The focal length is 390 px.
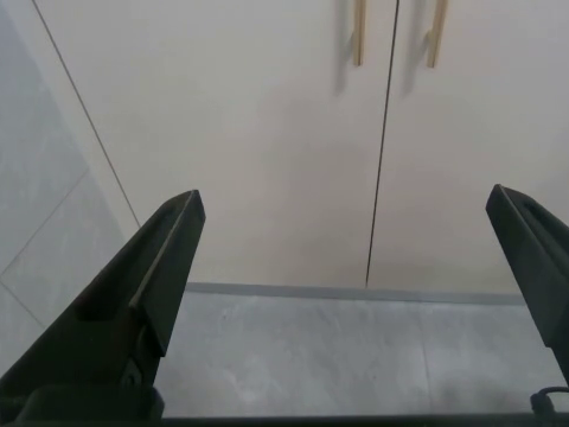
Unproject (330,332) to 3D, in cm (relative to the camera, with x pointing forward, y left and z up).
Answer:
(77.9, -9.2, -24.1)

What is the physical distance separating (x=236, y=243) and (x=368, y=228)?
222 mm

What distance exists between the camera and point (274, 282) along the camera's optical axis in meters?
0.733

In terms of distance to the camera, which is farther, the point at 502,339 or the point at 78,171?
the point at 502,339

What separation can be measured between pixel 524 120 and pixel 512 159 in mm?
58

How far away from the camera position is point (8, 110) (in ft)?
1.491

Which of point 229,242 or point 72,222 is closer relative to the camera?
point 72,222

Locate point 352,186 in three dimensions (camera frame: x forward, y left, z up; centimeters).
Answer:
(55.3, -9.8, 3.9)

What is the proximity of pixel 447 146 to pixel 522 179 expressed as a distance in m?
0.125

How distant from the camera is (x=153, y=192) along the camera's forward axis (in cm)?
60.1

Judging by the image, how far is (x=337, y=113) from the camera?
0.475 m

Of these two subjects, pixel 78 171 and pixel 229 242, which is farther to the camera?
pixel 229 242

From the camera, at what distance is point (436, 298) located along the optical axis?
2.645ft

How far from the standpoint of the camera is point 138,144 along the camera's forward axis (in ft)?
1.771

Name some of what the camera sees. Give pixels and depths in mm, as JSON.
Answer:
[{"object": "grey floor", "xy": [295, 355], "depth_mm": 751}]

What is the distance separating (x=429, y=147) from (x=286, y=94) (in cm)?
19.7

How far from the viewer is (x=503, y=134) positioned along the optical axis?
0.465 m

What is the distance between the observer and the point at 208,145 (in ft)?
1.736
